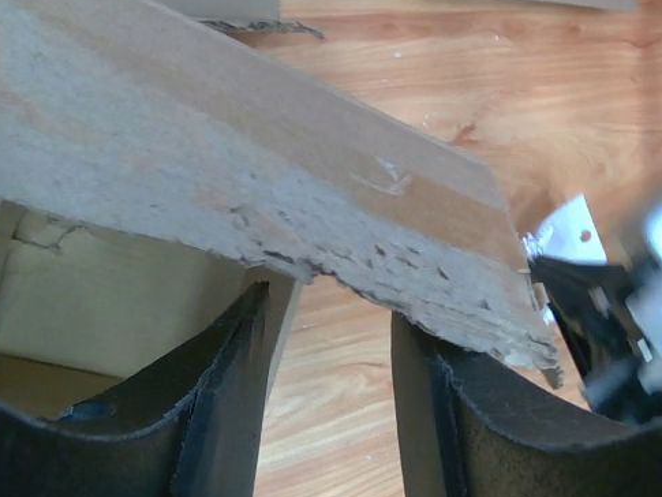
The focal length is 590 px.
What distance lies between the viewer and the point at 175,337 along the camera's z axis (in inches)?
10.83

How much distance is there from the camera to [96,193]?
0.08 metres

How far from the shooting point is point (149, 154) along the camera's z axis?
0.288ft

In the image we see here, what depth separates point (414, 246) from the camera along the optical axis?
10.7 centimetres

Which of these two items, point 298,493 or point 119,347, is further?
point 298,493

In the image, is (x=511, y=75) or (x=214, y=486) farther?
(x=511, y=75)

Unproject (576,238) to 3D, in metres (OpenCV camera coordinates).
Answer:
(0.148, -0.006, 0.352)

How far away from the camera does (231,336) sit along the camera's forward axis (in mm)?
106

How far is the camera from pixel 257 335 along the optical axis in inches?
4.60

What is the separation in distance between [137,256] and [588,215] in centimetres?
26.0

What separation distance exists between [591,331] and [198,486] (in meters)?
0.19

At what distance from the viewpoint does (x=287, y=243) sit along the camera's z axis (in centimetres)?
9.1

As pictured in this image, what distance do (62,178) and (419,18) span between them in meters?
0.28

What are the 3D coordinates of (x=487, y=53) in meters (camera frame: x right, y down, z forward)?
(0.091, -0.113, 0.337)

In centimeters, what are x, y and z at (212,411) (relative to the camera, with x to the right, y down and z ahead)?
(-1.6, 2.1, 7.8)

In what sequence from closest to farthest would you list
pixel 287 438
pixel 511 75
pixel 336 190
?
1. pixel 336 190
2. pixel 287 438
3. pixel 511 75

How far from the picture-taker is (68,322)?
256 millimetres

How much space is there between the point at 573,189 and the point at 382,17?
0.17 metres

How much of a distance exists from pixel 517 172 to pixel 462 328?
0.27 m

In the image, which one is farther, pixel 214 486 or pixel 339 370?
pixel 339 370

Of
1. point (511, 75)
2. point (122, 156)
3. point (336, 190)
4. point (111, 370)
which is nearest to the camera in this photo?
point (122, 156)

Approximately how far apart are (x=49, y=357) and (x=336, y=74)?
18.8cm

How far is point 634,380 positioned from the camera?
0.687 feet
